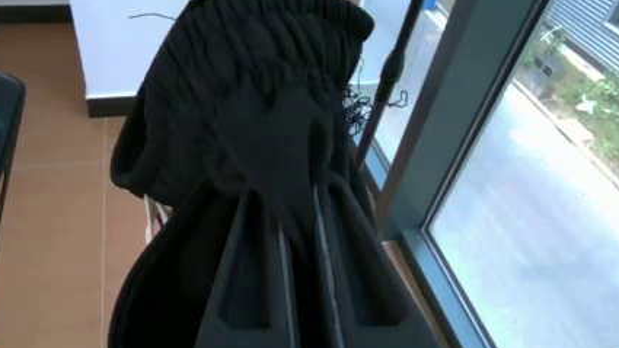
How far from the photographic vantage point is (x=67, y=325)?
1.316m

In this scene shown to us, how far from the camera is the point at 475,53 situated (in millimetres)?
1315

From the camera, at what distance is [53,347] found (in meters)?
1.258

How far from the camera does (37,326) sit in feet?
4.240

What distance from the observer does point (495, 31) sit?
4.197ft
